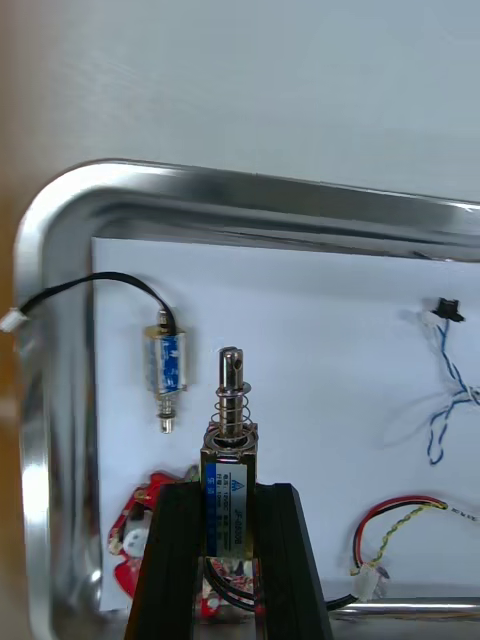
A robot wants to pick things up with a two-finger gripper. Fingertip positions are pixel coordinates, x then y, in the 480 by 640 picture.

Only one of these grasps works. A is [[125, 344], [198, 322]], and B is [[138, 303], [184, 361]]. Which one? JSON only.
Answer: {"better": "A", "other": "finger_hits_object"}

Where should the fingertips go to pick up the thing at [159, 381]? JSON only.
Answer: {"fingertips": [[119, 369], [211, 364]]}

